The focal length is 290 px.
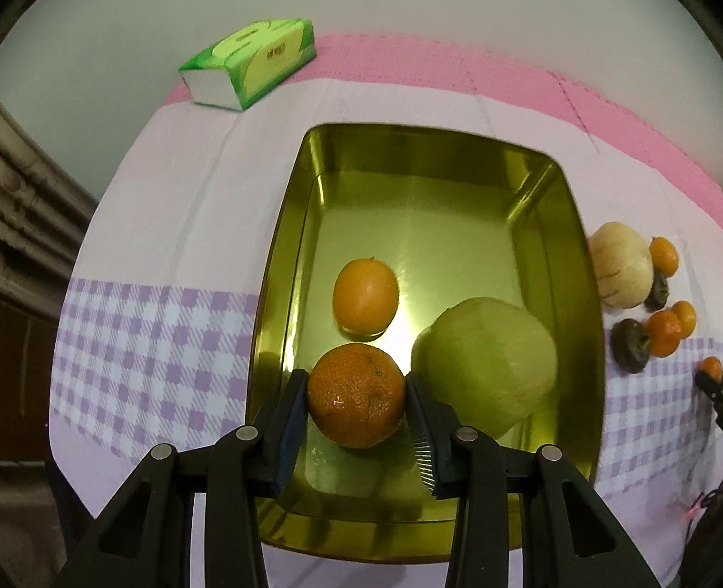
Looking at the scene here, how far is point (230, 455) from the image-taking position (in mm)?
63

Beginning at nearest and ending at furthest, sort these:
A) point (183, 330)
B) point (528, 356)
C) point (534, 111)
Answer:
point (528, 356) → point (183, 330) → point (534, 111)

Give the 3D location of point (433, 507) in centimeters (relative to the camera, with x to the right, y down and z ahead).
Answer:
(4.3, 12.5, 13.6)

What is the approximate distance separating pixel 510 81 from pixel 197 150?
14.73 inches

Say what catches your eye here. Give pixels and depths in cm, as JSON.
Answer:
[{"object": "gold tin", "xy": [278, 284], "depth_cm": 14.5}]

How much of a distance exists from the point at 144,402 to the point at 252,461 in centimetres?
15.6

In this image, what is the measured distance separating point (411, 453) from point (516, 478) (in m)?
0.10

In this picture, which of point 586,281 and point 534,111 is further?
point 534,111

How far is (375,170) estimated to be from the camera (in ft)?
0.67

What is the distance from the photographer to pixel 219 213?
19.9 cm

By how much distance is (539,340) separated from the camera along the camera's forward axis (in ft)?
0.35

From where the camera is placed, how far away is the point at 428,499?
0.14 metres

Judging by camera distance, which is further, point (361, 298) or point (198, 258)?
point (198, 258)

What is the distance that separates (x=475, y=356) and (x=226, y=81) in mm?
309

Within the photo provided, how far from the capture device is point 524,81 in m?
0.27

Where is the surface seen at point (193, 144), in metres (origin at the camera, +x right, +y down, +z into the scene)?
(-0.168, -0.152, 0.231)

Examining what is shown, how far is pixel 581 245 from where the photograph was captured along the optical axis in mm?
139

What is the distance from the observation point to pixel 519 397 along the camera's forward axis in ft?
0.32
